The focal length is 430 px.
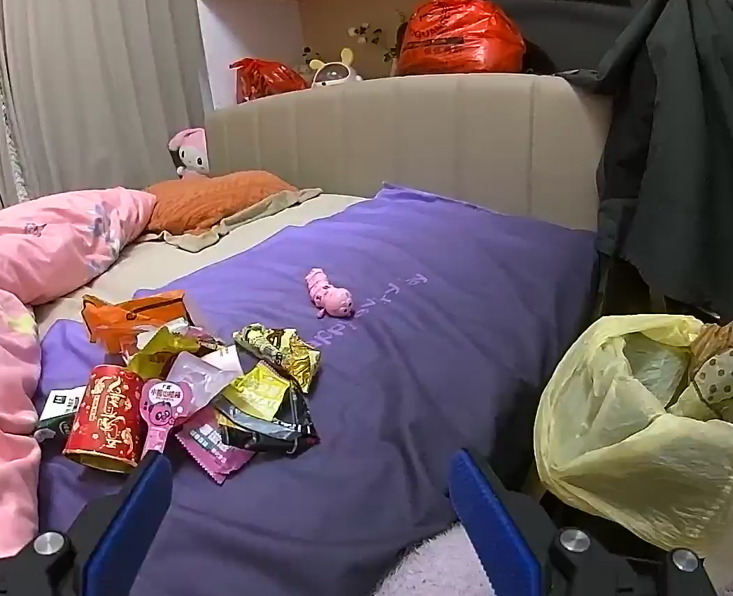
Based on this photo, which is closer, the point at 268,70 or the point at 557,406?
the point at 557,406

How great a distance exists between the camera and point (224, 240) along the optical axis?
942mm

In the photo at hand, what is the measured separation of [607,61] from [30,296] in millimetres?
1182

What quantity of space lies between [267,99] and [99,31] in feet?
4.38

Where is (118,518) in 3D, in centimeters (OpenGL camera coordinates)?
(-5.2, -4.6, -7.1)

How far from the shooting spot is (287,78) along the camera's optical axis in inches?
58.36

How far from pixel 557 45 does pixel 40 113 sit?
2232 mm

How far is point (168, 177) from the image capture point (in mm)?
2204

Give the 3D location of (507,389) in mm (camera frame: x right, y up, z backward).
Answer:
(140, -86, -399)

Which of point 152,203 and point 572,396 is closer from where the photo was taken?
point 572,396

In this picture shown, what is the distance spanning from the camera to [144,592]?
0.21 metres

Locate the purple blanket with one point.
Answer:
(383, 335)

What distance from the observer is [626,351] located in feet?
1.21

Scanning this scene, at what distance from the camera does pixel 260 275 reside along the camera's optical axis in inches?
27.77

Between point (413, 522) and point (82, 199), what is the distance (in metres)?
1.00

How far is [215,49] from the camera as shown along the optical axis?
59.74 inches

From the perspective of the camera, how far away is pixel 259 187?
1.12 m

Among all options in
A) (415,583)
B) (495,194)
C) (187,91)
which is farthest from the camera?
(187,91)
